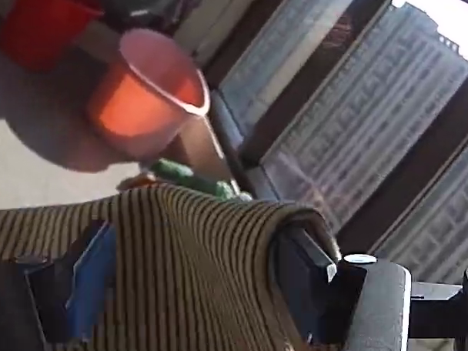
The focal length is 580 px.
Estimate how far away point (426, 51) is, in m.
1.593
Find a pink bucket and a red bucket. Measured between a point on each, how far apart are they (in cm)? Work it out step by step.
Pink bucket: pixel (145, 98), depth ≈ 192.0 cm
Red bucket: pixel (51, 11), depth ≈ 198.6 cm
Gap in the image plane ≈ 45.7 cm
Depth gap = 198.6 − 192.0 = 6.6 cm
Total distance = √(gap in the image plane² + depth gap²) = √(45.7² + 6.6²) = 46.2 cm
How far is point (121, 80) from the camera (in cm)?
194.6
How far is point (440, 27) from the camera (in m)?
1.587
